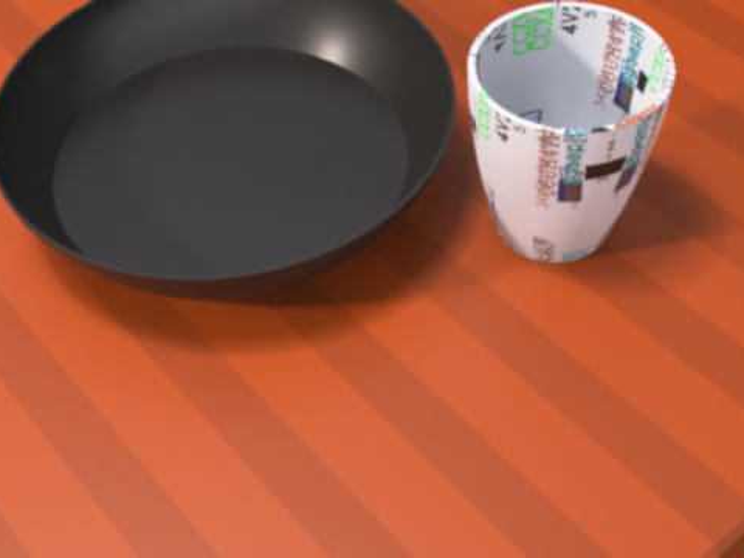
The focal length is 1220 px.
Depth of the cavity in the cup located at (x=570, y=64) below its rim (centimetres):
5.1
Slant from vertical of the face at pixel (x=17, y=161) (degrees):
29
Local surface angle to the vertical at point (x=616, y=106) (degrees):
9
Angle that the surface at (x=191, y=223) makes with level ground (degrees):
0
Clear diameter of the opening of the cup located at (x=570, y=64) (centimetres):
4.7
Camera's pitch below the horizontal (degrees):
50
